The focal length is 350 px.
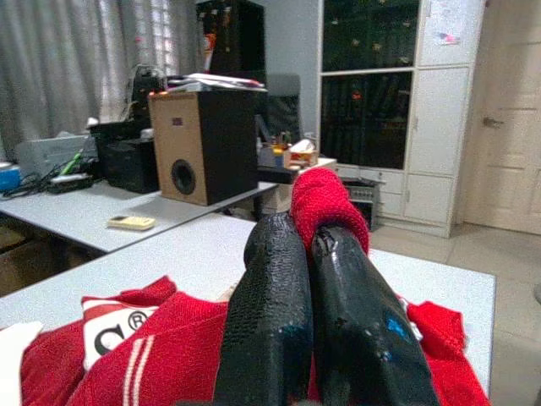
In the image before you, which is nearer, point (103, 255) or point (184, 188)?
point (103, 255)

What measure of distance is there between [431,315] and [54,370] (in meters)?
0.459

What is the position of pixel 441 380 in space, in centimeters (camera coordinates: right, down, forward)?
(17.1, 18.2, 34.8)

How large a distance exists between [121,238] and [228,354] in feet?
2.709

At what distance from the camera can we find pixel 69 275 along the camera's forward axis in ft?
2.113

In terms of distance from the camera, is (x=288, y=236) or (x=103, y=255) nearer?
(x=288, y=236)

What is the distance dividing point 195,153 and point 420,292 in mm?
674

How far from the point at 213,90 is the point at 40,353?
75.9cm

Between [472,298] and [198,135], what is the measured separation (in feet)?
2.434

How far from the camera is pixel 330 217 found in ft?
0.269

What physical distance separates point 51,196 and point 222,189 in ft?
1.867

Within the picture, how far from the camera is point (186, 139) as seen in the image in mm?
974

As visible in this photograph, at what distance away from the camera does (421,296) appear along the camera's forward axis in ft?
1.849

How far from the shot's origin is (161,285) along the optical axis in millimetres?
351

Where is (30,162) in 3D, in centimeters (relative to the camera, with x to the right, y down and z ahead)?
(-82.4, -13.2, 114.6)

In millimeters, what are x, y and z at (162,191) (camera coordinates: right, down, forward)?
(-351, -32, 1079)

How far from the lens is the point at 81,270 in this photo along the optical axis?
26.06 inches

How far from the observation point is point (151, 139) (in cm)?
113.5

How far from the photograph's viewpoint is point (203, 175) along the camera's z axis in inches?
38.11

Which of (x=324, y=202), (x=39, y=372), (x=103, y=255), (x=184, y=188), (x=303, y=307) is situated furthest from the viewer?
(x=184, y=188)

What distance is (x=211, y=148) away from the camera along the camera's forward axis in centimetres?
97.3

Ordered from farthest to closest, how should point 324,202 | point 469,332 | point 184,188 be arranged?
point 184,188 → point 469,332 → point 324,202

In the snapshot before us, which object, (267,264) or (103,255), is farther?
(103,255)
